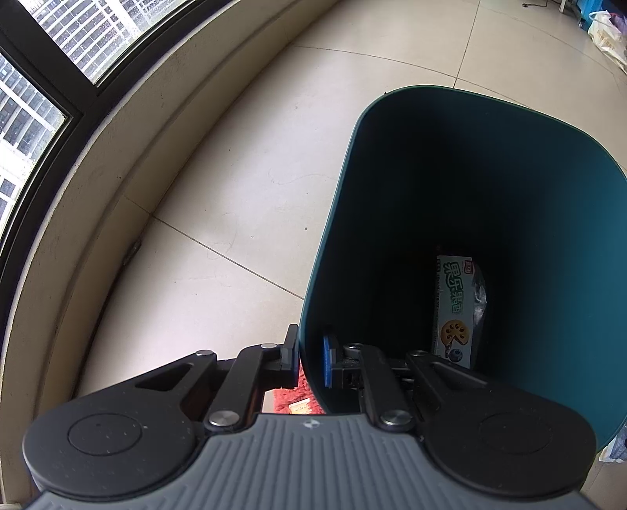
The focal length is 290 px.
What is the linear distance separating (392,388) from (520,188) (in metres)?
0.22

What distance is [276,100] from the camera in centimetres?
54.8

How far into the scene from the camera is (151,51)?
1.203 feet

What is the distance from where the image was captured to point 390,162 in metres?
0.19

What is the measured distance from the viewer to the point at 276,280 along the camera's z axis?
0.42 meters

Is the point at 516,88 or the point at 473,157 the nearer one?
the point at 473,157

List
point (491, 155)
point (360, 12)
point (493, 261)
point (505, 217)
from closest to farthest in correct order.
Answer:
1. point (491, 155)
2. point (505, 217)
3. point (493, 261)
4. point (360, 12)

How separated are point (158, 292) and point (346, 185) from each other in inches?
17.06

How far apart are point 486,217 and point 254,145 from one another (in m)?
0.42

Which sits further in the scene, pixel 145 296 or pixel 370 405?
pixel 145 296

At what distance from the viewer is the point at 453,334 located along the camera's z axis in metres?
0.30

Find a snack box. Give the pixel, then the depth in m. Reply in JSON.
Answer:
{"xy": [454, 310], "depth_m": 0.312}

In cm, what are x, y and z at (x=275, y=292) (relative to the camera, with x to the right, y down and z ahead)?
(-5.3, 4.7, 41.7)

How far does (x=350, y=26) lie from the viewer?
0.61 meters

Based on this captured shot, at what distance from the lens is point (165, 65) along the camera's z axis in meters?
0.39

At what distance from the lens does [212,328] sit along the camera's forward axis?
0.42 meters

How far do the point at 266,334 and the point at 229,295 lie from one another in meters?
0.09

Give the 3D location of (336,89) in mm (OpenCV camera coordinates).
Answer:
(52, -351, 526)
